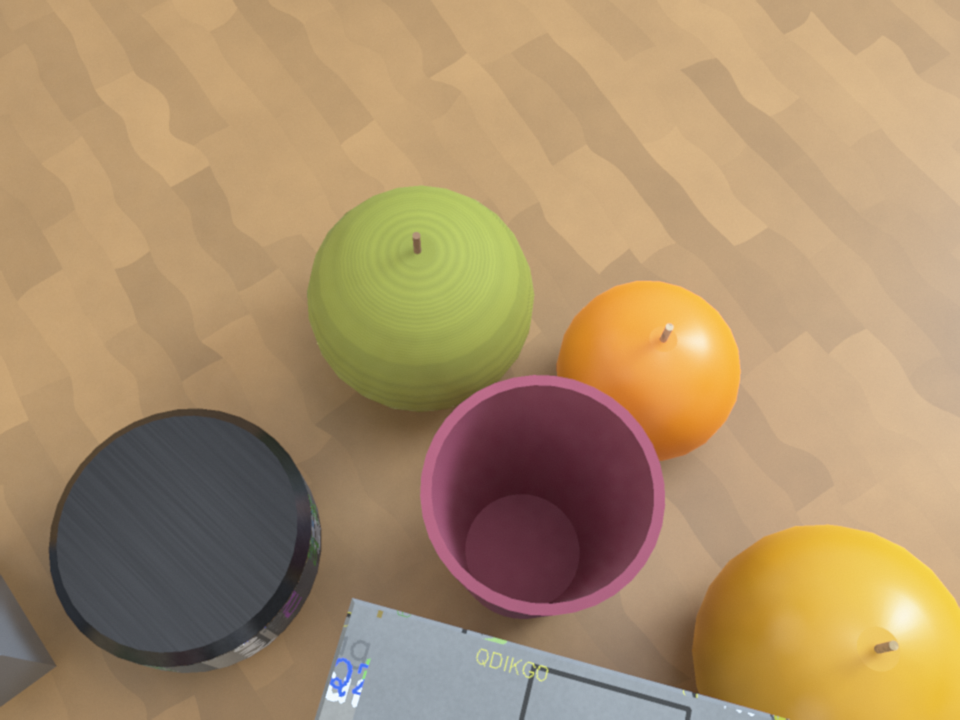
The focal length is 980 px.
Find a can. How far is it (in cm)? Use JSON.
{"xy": [185, 541], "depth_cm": 31.7}
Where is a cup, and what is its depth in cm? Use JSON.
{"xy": [542, 496], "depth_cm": 35.4}
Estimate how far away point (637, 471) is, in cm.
28.0
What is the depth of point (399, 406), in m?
0.34
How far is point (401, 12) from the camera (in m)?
0.44
